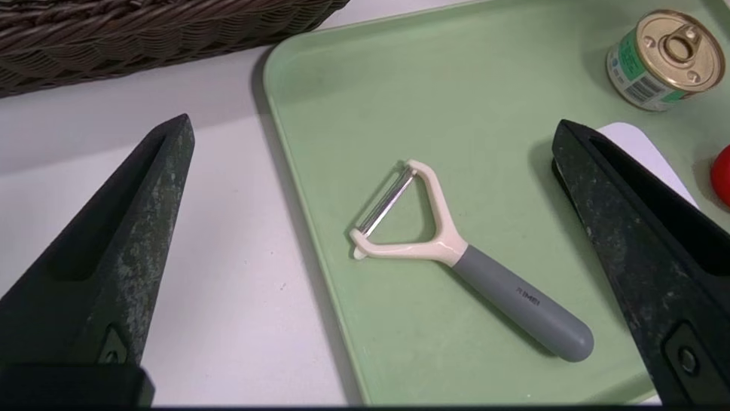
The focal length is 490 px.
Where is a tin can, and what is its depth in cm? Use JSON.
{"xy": [667, 59], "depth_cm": 32.8}
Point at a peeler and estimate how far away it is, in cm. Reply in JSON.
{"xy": [448, 242], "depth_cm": 27.7}
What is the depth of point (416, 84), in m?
0.331
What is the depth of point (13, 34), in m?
0.197
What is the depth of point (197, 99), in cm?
30.7
